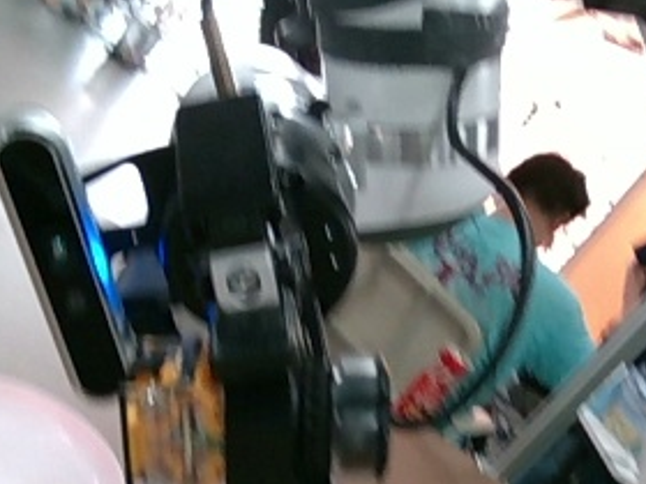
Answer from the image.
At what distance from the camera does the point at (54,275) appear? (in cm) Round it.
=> 36
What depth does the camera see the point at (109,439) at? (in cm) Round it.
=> 91
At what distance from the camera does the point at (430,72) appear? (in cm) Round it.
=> 48
